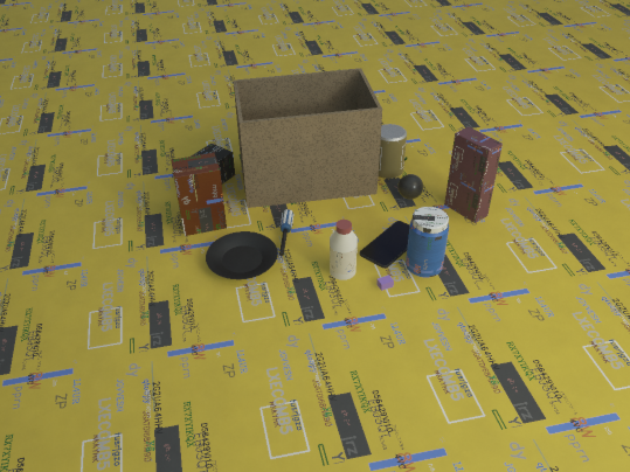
### So how far is the plate near (241, 255) from the ball near (410, 186), in m? Number only.
0.41

### Looking at this photo, what's the depth of the plate near (241, 255), in m? Number only.
1.31

### How far is the spot at pixel (295, 66) from where the picture was taken, in m? Number only.
2.00

### Checking: how far is the box near (472, 173) from my camera right now, in m? Number only.
1.33

### I need to know: is the ball near (410, 186) nearer the camera than the spot at pixel (419, 210) is?
nope

